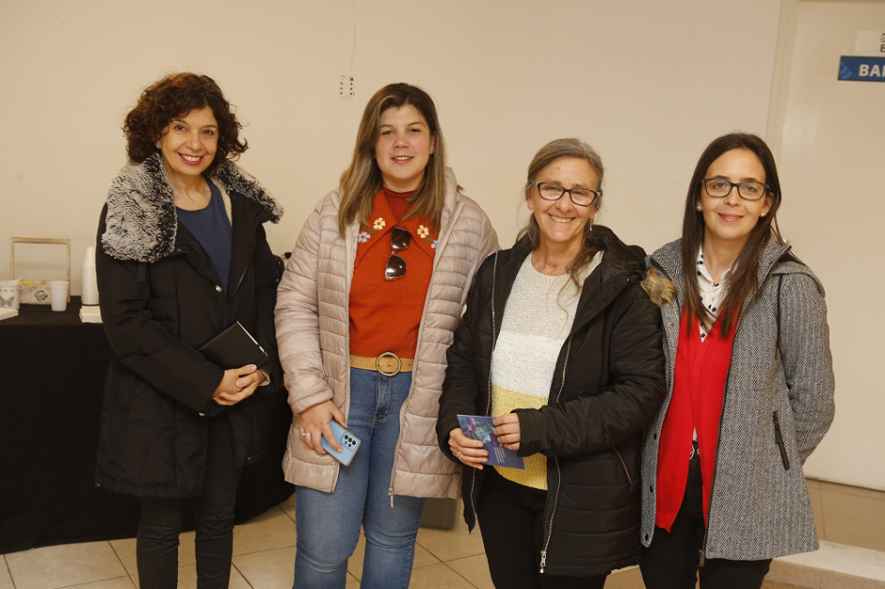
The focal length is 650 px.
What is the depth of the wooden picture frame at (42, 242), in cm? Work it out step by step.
Edges: (54, 238), (54, 309)
Physical span: about 31.8 cm
Apparent span = 309 - 238 = 71 px
Distance from the camera = focal length * physical span / apparent span = 650 * 31.8 / 71 = 291.1 cm
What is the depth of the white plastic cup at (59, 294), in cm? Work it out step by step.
Edges: (59, 280), (59, 311)
Physical span: about 13.3 cm
Apparent span = 311 - 280 = 31 px
Distance from the camera = focal length * physical span / apparent span = 650 * 13.3 / 31 = 278.9 cm
